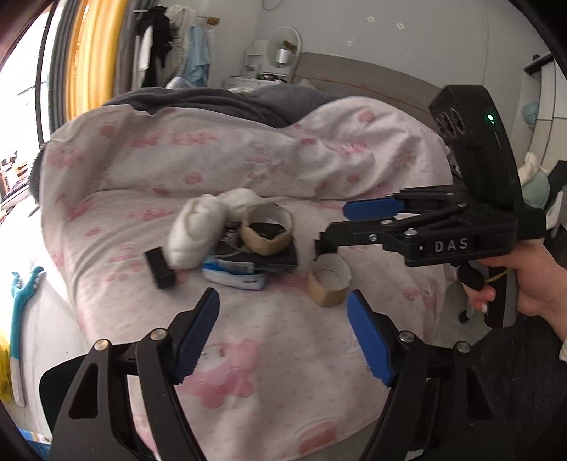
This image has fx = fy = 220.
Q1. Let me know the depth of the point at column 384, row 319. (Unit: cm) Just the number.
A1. 8.7

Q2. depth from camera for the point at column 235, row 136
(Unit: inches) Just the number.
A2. 12.8

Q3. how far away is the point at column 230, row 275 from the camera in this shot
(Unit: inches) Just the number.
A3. 7.1

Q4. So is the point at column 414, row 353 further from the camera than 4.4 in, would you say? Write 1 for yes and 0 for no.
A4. 0

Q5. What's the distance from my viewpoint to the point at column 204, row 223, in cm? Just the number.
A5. 17.7

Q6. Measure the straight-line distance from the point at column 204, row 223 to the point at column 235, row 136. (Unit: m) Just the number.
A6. 0.212

